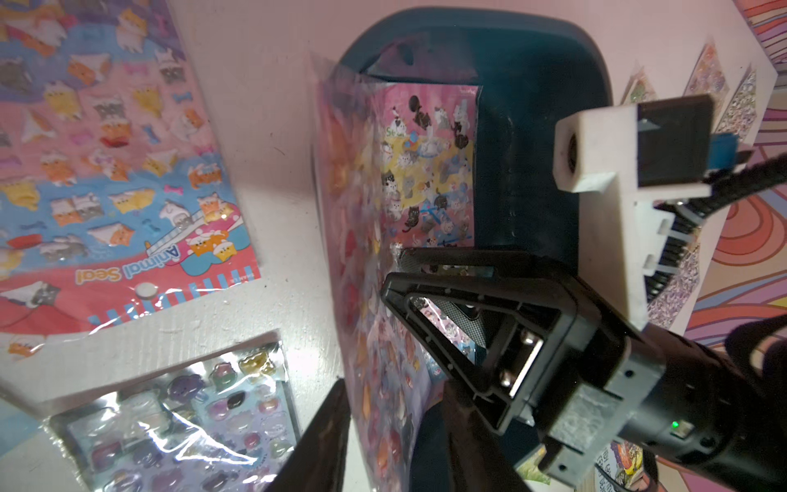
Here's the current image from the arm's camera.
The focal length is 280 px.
After a 70 millimetres push forward along its pointing axis, is the end effector still shy of the cat sticker sheet at (124, 236)? True or false?
False.

Please state the horizontal and vertical adjustment that aligns the gripper's axis with the cat sticker sheet at (124, 236). Answer in a sentence.
Lining the jaws up with the cat sticker sheet at (124, 236) requires a translation of 117 millimetres left and 36 millimetres up.

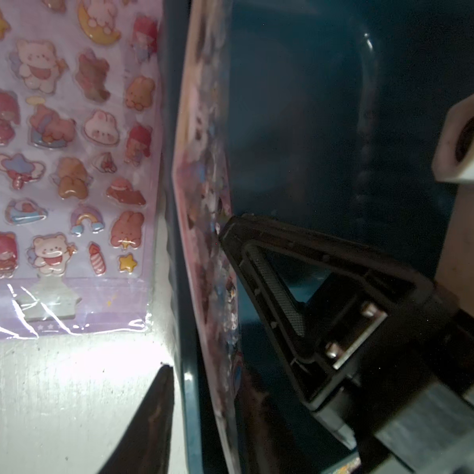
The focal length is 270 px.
After a 100 millimetres push forward along its pointing axis, is the end effector still shy of the pink sticker sheet at (34, 96)? True or false?
False.

Please state the horizontal and vertical adjustment that aligns the gripper's axis with the pink sticker sheet at (34, 96). Answer in a sentence.
Lining the jaws up with the pink sticker sheet at (34, 96) requires a translation of 71 millimetres left and 86 millimetres up.

